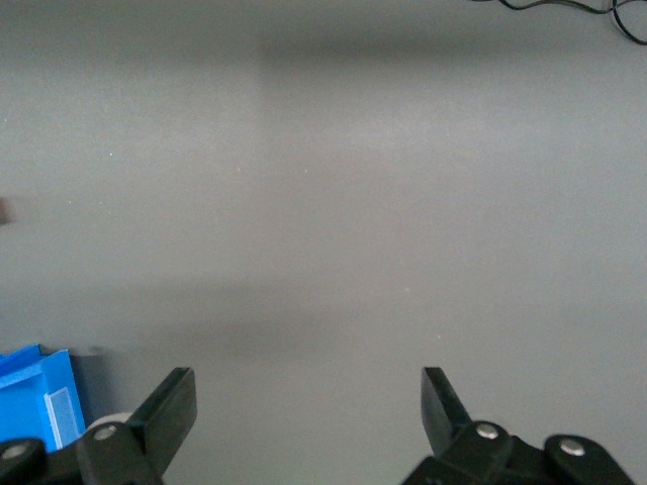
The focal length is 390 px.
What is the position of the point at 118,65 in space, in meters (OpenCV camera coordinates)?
(-0.275, -0.237, 0.514)

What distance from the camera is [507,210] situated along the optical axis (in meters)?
0.54

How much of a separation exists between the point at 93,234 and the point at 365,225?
0.39 meters

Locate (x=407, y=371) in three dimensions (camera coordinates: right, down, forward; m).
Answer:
(0.122, 0.190, 0.582)

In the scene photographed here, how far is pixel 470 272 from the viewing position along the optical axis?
554 mm

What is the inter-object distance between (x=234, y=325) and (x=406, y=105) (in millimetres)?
393

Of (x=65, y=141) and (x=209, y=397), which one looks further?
(x=209, y=397)

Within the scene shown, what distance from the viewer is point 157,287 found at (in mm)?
566

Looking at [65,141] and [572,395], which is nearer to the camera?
[65,141]

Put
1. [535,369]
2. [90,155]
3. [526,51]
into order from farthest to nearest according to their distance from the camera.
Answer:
1. [535,369]
2. [90,155]
3. [526,51]

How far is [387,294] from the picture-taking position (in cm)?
56.2

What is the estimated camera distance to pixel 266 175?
0.54m

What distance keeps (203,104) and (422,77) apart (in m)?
0.29

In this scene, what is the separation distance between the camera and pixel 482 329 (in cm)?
56.9

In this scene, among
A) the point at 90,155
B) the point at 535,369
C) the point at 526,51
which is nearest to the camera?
the point at 526,51

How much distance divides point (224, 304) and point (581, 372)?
53.8 centimetres

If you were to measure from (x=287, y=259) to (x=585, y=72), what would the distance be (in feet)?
1.53

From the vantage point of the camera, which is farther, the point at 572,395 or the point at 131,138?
the point at 572,395

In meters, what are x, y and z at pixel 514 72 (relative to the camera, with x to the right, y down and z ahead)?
(0.246, -0.225, 0.507)

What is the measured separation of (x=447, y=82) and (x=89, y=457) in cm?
53.8

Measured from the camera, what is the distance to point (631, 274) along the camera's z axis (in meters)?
0.55

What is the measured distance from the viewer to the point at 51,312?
1.888 ft

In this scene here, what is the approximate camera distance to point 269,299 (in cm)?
56.6
